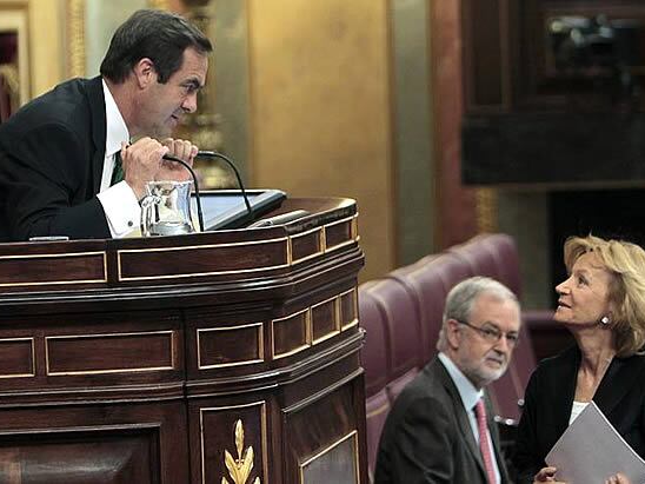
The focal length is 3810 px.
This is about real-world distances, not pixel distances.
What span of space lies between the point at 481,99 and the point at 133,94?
33.8 ft

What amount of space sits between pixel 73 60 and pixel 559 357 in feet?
31.4

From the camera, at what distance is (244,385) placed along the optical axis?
6.09m

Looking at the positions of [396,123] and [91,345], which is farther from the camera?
[396,123]

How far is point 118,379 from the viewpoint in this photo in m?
6.02

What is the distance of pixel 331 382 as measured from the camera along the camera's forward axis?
6.78 m

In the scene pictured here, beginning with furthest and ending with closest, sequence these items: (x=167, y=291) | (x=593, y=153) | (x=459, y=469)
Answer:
1. (x=593, y=153)
2. (x=459, y=469)
3. (x=167, y=291)

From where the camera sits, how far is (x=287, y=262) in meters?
6.21

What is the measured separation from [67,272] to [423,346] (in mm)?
5503

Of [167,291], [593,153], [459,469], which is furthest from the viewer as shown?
[593,153]

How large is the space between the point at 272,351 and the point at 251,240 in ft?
0.64

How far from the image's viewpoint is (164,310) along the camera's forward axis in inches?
236

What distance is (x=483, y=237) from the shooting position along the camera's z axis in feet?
49.8

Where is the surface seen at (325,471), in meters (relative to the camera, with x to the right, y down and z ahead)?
(0.01, 0.40, 6.70)

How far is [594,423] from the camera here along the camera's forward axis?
25.6 feet

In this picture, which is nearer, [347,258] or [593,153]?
[347,258]

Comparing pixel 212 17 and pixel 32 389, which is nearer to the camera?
pixel 32 389

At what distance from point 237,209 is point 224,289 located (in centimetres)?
91

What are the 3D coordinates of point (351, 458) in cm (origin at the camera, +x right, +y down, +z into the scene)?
(5, 40, 707)

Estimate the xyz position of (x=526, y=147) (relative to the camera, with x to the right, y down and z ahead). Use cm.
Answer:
(92, -43, 1725)

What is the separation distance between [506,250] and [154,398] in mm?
9039

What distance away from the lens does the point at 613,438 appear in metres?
7.77

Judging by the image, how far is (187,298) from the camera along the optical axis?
5.98 metres
